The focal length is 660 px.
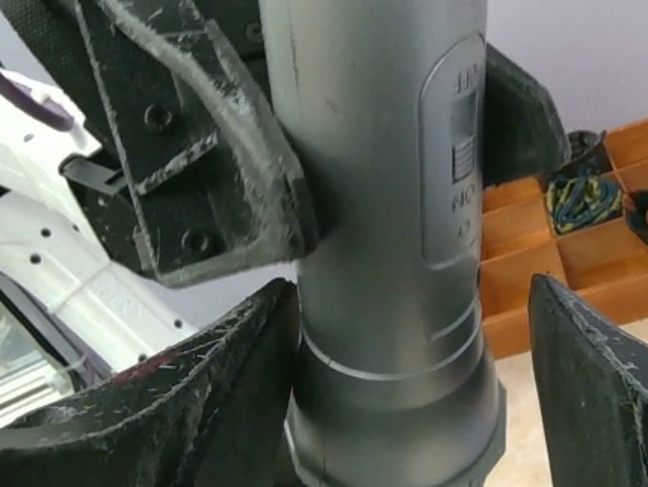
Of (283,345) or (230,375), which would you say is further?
(283,345)

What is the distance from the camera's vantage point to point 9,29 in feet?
2.324

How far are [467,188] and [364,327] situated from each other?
0.099 feet

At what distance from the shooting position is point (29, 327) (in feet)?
2.658

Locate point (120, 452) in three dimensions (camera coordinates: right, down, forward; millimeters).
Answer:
(-19, 19, 66)

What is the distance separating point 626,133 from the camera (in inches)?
27.96

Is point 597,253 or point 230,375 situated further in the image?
point 597,253

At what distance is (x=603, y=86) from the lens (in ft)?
2.483

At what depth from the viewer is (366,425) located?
0.126 meters

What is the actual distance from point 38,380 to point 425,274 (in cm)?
93.5

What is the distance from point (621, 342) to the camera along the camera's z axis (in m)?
0.100

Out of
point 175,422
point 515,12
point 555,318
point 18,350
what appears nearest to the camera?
point 175,422

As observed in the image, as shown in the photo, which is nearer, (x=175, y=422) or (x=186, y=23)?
(x=175, y=422)

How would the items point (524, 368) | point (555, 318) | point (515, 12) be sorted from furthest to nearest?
point (515, 12) → point (524, 368) → point (555, 318)

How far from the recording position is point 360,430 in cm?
12.7

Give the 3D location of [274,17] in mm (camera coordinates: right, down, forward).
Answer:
(-7, -31, 91)

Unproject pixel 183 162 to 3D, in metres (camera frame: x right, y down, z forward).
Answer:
(-0.029, -0.017, 0.144)

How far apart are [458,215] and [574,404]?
0.120ft

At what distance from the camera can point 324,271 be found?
0.108 meters

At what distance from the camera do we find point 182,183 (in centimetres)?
14.6

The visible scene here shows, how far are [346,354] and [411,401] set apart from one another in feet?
0.052

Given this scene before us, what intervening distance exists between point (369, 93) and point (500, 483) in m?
0.481
